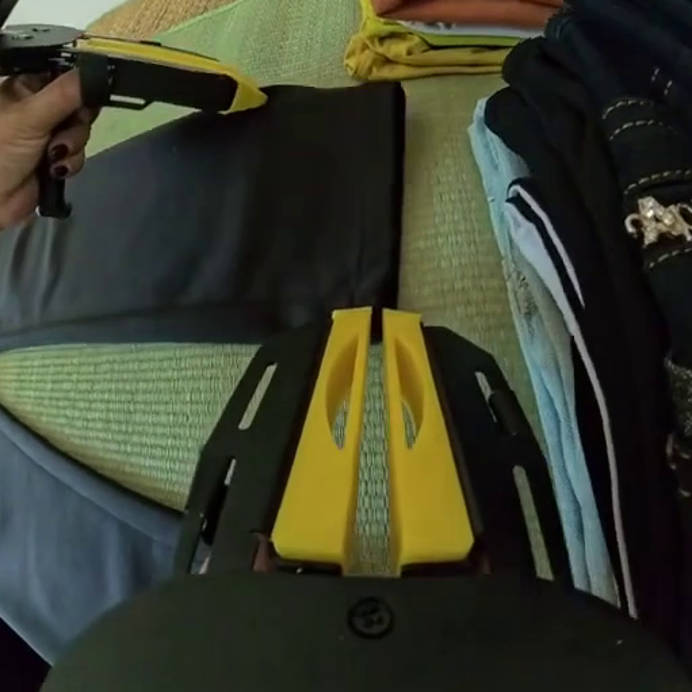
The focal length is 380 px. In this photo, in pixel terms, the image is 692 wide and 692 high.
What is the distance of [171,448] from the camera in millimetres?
191

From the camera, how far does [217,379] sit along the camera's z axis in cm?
19.0

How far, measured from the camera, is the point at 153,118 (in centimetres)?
28.3

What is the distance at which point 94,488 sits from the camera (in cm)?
20.2

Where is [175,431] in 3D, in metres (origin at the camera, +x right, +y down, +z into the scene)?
(-0.092, 0.046, 0.192)

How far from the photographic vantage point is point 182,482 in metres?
0.185

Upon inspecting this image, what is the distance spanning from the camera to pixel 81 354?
0.731 feet

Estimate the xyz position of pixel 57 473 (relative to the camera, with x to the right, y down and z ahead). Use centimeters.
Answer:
(-19.5, 8.7, 20.9)

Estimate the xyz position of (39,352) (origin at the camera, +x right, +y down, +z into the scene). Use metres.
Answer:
(-0.233, 0.008, 0.238)

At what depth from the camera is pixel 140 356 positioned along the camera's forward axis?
0.684ft

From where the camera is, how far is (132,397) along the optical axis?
0.206 m

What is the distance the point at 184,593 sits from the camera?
0.162 ft

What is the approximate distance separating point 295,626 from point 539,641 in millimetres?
35
